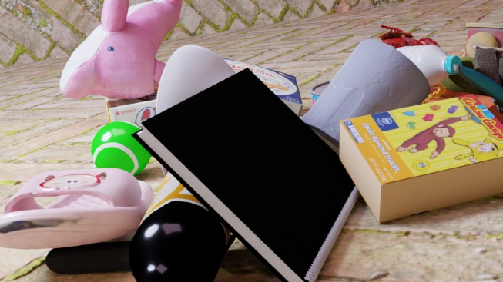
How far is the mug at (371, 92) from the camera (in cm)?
69.0
